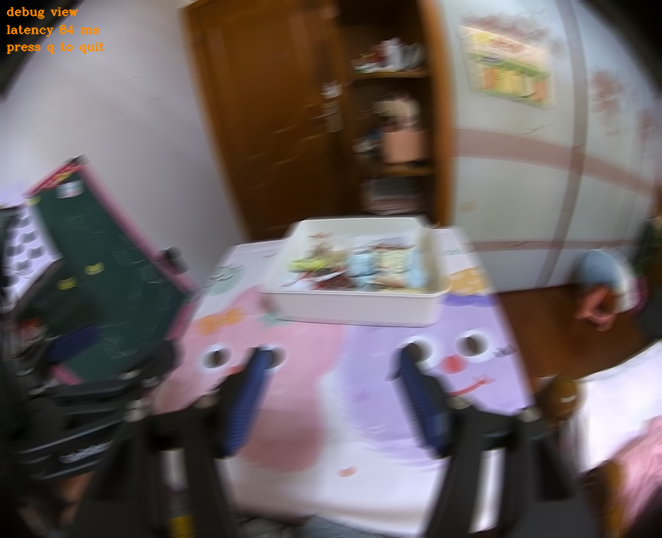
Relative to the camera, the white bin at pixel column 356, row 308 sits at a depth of 41.2 centimetres.
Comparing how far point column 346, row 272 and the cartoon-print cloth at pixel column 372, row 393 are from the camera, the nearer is the cartoon-print cloth at pixel column 372, row 393.
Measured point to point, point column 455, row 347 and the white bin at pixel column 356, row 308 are 17.9 centimetres apart.
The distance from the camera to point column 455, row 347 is 37.3 centimetres.
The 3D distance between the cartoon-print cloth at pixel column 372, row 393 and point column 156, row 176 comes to 126.2 centimetres.
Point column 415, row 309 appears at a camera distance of 38.4 centimetres.
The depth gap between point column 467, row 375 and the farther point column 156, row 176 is 58.2 centimetres.
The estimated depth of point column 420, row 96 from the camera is 79.3 centimetres.
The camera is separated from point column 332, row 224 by 58.1 centimetres.
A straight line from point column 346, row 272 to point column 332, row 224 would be 14.7 centimetres long.
